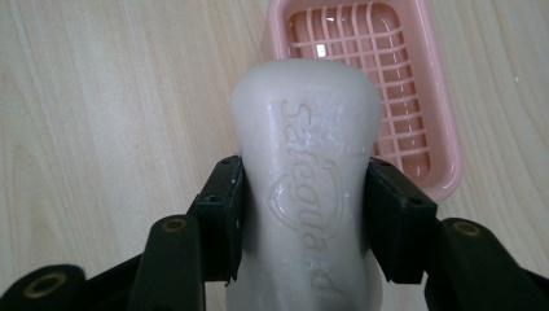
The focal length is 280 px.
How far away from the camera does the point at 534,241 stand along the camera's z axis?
17.1cm

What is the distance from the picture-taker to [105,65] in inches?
6.43

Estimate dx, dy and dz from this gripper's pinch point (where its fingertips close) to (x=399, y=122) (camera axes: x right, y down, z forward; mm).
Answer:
(61, -25, 45)

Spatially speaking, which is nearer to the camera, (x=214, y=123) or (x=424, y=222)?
(x=424, y=222)

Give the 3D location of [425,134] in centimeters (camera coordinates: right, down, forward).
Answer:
(8.1, -1.1, 15.1)

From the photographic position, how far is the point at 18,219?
15.1 cm

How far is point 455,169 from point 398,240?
0.097m

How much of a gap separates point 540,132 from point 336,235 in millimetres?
195

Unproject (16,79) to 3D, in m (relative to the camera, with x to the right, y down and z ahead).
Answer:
(-0.146, -0.043, 0.159)

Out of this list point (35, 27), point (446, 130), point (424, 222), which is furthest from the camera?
point (35, 27)

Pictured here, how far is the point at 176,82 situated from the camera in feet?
0.542

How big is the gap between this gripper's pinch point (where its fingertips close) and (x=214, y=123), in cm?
7.2

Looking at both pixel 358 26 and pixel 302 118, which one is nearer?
pixel 302 118

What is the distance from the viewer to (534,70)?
7.17 inches

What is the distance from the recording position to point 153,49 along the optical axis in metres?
0.166

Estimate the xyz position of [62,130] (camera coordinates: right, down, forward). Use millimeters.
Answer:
(-119, -14, 158)

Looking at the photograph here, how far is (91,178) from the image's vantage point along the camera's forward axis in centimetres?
15.6

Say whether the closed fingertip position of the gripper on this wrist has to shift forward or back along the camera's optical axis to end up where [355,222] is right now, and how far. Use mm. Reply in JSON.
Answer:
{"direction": "back", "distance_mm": 43}

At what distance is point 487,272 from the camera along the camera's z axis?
1.98 inches

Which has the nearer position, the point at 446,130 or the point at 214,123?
the point at 446,130

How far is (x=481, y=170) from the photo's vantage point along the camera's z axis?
0.173 metres

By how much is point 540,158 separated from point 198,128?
21.3 centimetres

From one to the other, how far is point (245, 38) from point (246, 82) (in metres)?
0.108

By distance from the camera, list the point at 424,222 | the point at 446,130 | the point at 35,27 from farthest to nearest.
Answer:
the point at 35,27
the point at 446,130
the point at 424,222

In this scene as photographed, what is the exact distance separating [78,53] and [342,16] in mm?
153

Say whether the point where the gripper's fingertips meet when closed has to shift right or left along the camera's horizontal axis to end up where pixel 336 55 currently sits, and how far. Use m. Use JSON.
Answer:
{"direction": "right", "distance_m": 0.026}

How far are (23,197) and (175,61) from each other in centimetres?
11.2
